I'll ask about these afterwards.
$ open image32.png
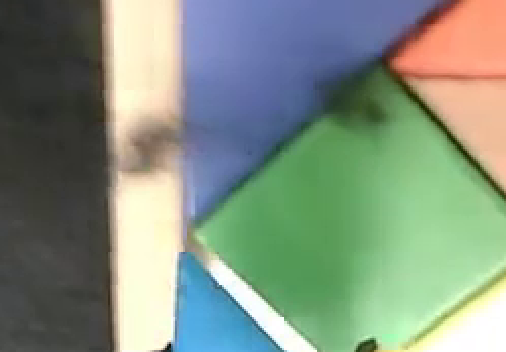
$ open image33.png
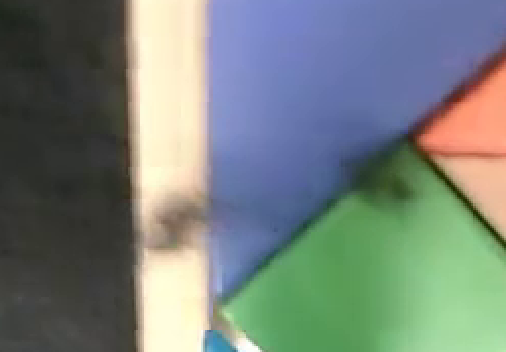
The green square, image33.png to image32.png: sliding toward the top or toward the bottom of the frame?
toward the top

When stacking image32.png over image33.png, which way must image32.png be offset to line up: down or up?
down

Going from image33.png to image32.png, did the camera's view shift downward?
yes

